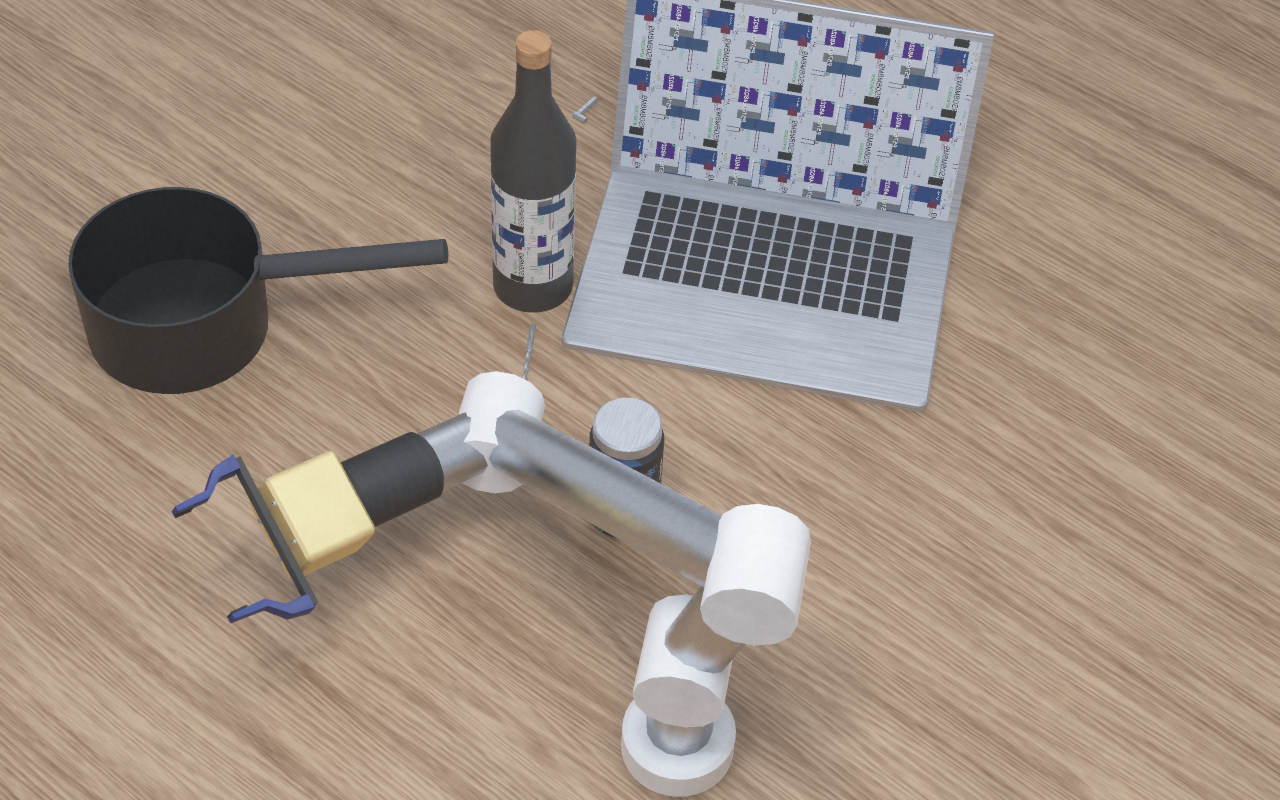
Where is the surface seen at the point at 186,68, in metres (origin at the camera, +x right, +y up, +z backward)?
(-0.462, 0.338, -2.300)

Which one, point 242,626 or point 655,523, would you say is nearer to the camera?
point 655,523

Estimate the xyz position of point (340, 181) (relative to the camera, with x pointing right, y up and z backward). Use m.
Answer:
(-0.293, 0.214, -2.206)

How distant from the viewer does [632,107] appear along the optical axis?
216.8 cm

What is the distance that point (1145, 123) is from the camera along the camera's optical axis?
90.64 inches

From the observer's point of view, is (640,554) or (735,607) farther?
(640,554)

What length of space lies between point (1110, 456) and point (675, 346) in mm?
405

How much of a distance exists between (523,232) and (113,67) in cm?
54.4

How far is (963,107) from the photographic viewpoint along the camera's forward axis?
210.5 centimetres

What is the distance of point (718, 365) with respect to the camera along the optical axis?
2.060 meters

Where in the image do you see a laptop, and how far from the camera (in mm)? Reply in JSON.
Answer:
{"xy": [782, 195], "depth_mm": 2192}

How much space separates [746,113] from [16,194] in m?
0.709

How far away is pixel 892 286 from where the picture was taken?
2.129m

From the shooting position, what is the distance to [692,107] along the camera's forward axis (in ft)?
7.076

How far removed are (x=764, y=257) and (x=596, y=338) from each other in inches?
7.51

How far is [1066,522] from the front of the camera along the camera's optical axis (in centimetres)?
197.7

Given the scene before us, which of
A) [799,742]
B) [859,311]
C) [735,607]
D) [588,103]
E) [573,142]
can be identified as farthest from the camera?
[588,103]

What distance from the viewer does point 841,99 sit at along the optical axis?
2.124 meters
